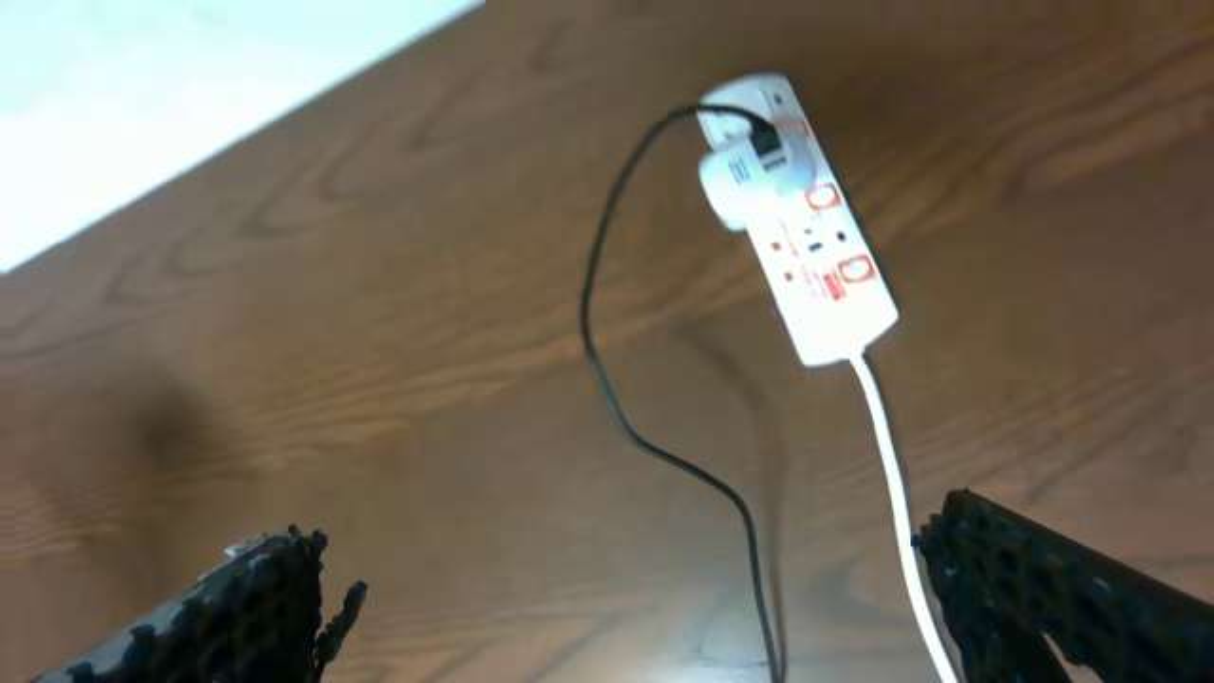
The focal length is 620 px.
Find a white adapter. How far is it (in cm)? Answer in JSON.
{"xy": [778, 200], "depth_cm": 38.2}
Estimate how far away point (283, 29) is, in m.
0.533
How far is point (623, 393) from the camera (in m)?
0.450
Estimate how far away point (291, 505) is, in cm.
53.1
